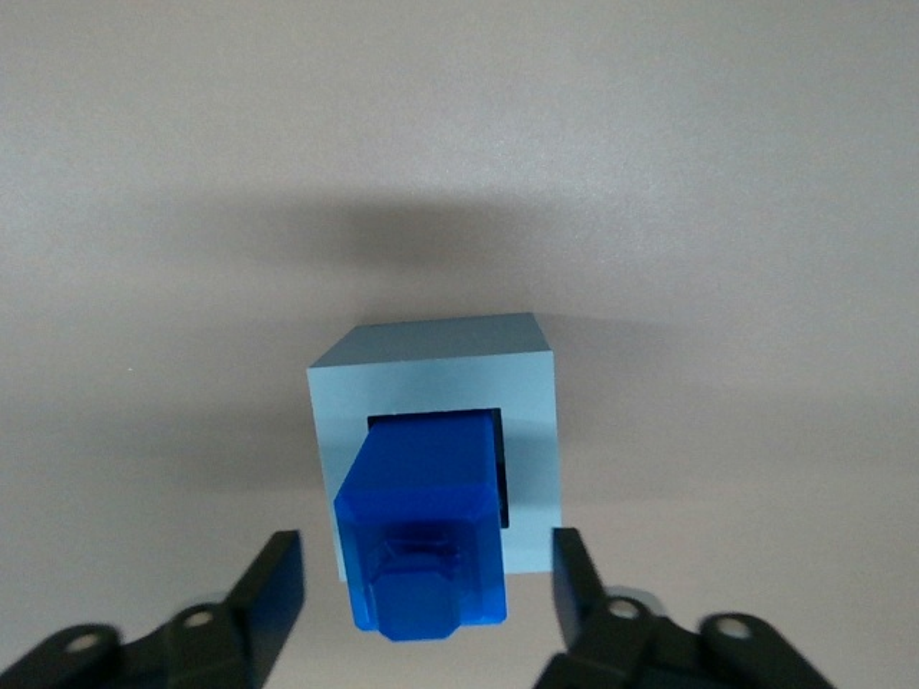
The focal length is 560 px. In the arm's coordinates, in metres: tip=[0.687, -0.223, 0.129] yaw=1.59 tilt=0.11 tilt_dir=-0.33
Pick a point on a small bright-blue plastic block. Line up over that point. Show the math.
Small bright-blue plastic block: pixel (417, 503)
Spot straight below the gripper: (431, 535)
Error right in the image ≈ -0.004 m
Error up in the image ≈ 0.011 m
Image right, in the arm's axes = (cos(yaw), sin(yaw)) = (cos(1.59), sin(1.59)) = (-0.019, 1.000)
Image up, in the arm's axes = (-sin(yaw), cos(yaw)) = (-1.000, -0.019)
Move = error right * image right + error up * image up = -0.004 * (-0.019, 1.000) + 0.011 * (-1.000, -0.019) = (-0.011, -0.004) m
New position = tip + move = (0.687, -0.223) + (-0.011, -0.004) = (0.676, -0.227) m
Distance to move = sqrt((-0.011)^2 + (-0.004)^2) = 0.012 m
Lined up already (within 0.02 m)? 0.012 < 0.02, so yes
